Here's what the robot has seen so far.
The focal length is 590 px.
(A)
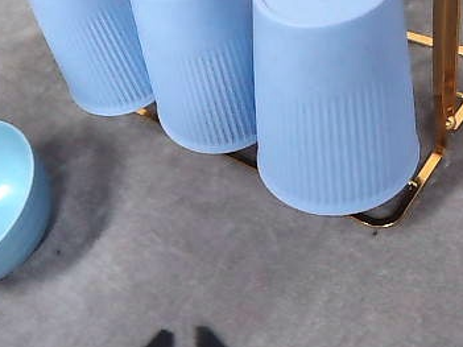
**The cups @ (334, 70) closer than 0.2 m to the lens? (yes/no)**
No

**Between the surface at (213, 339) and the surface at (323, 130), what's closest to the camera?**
surface at (213, 339)

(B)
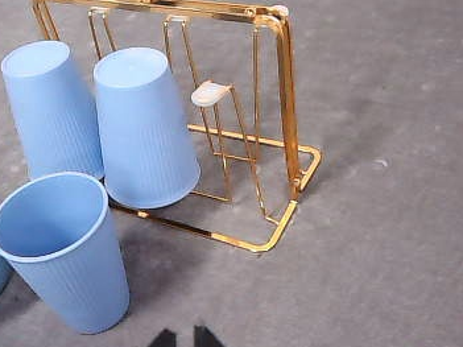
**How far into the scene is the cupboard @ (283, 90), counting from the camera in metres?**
0.436

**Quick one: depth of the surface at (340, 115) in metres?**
0.590

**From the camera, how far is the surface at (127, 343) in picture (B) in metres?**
0.435

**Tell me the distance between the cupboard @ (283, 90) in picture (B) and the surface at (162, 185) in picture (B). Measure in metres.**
0.120

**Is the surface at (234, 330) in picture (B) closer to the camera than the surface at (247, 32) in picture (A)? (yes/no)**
No

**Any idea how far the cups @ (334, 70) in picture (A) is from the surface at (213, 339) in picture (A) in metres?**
0.151

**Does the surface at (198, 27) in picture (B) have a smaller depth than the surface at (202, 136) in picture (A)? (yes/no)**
No

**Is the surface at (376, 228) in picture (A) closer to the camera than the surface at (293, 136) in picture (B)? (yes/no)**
Yes

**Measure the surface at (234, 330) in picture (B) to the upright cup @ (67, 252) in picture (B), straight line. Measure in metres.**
0.141

